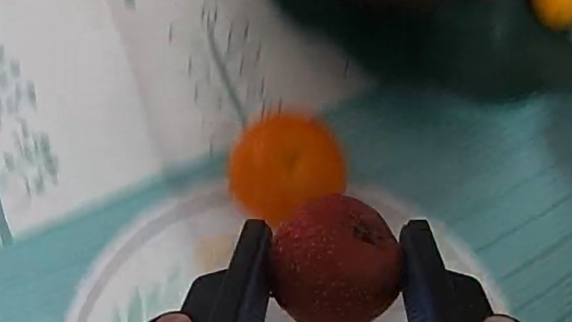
For a robot that picked up the dark red fruit at x=333, y=256, which way would it carry it to reach the dark green plate at x=482, y=50, left or right in the frame?
Right.
Considering only the vertical axis of the image, is the dark green plate at x=482, y=50 down or up from the dark red fruit at x=333, y=256?
Up.
The dark green plate at x=482, y=50 is where the dark red fruit at x=333, y=256 needs to go. Does it have to move closer to the camera or farther from the camera?
Farther.
In terms of width, is the dark red fruit at x=333, y=256 smaller than 0.046 meters?
Yes.
